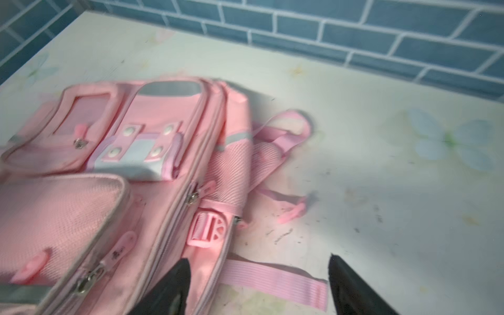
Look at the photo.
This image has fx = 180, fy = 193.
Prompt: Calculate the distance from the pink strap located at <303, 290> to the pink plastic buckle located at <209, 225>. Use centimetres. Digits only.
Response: 13.1

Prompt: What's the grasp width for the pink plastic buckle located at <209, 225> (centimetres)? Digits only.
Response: 3.7

